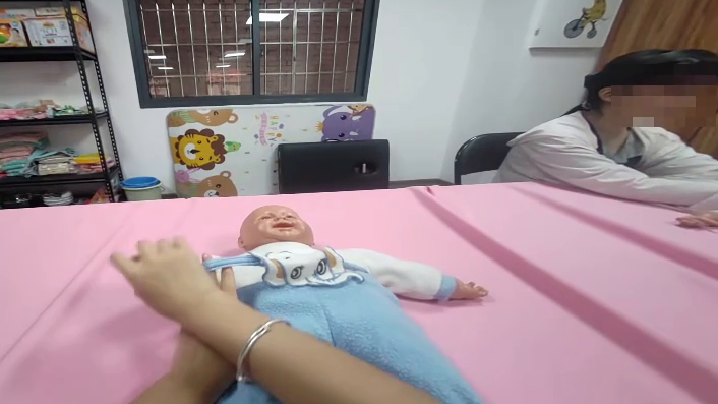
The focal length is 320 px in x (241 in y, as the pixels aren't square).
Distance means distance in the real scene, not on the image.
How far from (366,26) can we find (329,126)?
0.929 meters

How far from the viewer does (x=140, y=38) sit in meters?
1.638

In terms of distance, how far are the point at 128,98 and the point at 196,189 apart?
96.4 centimetres

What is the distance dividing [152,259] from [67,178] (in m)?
2.319

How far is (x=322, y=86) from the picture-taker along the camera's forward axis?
8.413 feet

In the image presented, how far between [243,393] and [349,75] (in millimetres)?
2726

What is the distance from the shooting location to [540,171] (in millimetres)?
1363

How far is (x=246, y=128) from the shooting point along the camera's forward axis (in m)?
2.155

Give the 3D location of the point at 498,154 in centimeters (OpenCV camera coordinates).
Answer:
(50.7, -25.8, 156.1)

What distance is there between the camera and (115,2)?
1.453 meters

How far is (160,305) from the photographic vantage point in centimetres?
26.4

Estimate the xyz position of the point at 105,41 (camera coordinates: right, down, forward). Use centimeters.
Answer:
(-146.2, -131.0, 151.0)

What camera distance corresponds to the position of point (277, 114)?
226.2 cm

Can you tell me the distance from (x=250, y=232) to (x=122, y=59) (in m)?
2.113

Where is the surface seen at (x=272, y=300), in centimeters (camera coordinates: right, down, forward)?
(-8.7, 13.7, 34.1)

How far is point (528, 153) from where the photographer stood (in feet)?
4.448

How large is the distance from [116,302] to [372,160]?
8.793 ft

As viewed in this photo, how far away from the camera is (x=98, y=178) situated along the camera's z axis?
173.4cm
